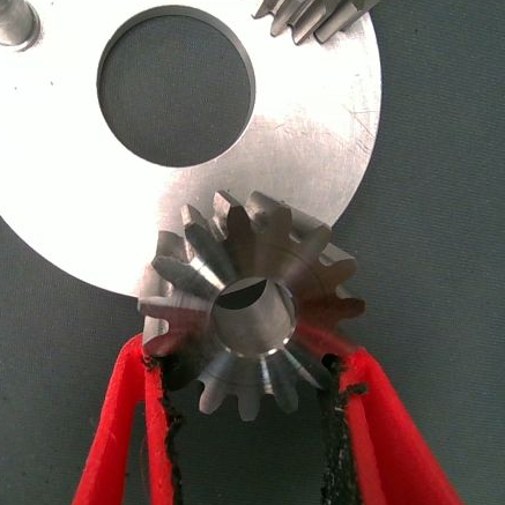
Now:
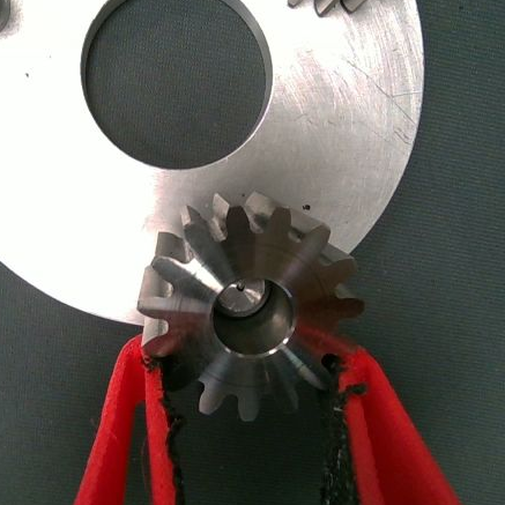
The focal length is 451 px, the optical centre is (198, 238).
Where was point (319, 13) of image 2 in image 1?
[296, 42]
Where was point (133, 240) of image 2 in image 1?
[139, 225]
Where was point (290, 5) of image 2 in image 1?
[272, 34]
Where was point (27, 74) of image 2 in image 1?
[51, 83]
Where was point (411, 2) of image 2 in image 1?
[371, 34]
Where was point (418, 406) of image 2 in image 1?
hidden
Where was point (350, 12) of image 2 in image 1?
[321, 42]
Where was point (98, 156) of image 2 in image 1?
[111, 154]
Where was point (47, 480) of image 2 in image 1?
[64, 427]
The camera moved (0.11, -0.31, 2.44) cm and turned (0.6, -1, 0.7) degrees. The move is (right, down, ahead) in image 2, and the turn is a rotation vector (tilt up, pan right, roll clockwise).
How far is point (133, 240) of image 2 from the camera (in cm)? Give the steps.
In image 1: (139, 225)
Lens distortion: small
With the camera's turn undone = (139, 225) rotated by (-0.6, 1, -0.7) degrees = (147, 230)
Disparity in x = 147 - 133 = 14 px
Pixels from centre = 147 - 198 = -51 px
Depth = (focal length * move right - pixels from centre * move ahead) / disparity = (451 * 0.11 - (-51) * 2.44) / 14 = (49.61 - (-124.44)) / 14 = 174.05 / 14 = 12.4 cm
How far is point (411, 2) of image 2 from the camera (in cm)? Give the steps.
In image 1: (371, 34)
Lens distortion: small
With the camera's turn undone = (371, 34) rotated by (-0.6, 1, -0.7) degrees = (377, 36)
Disparity in x = 377 - 411 = -34 px
Pixels from centre = 377 - 198 = 179 px
Depth = (focal length * move right - pixels from centre * move ahead) / disparity = (451 * 0.11 - 179 * 2.44) / (-34) = (49.61 - 436.76) / (-34) = -387.15 / (-34) = 11.4 cm
